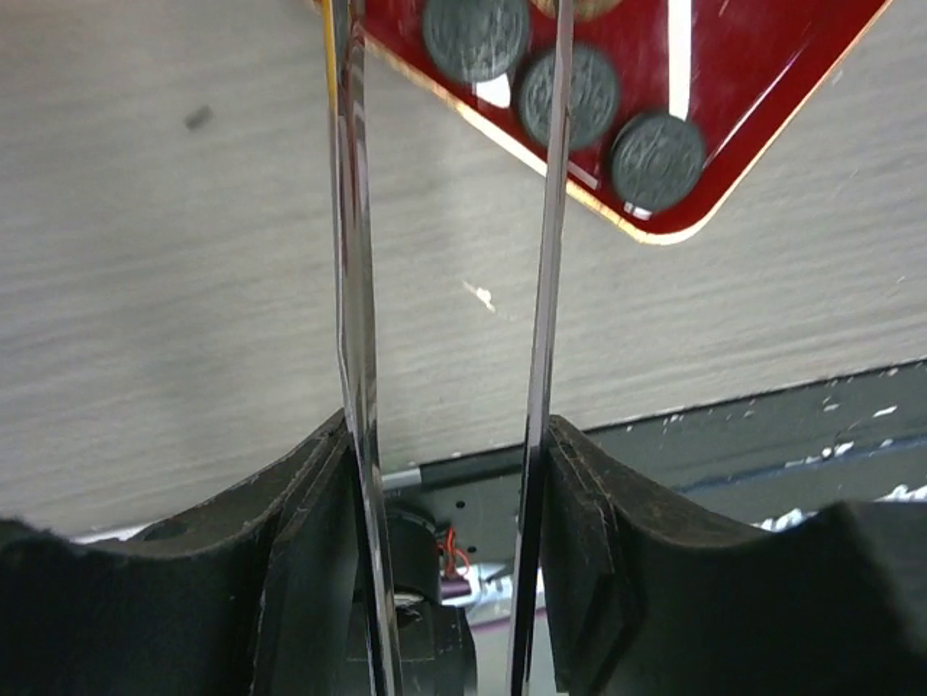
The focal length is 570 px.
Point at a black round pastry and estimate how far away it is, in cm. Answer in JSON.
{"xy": [474, 39], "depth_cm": 23.6}
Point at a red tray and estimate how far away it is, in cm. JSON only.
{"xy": [761, 54], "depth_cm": 25.8}
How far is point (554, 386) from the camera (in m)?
0.33
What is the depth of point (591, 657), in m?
0.08
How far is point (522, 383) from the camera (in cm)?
33.2
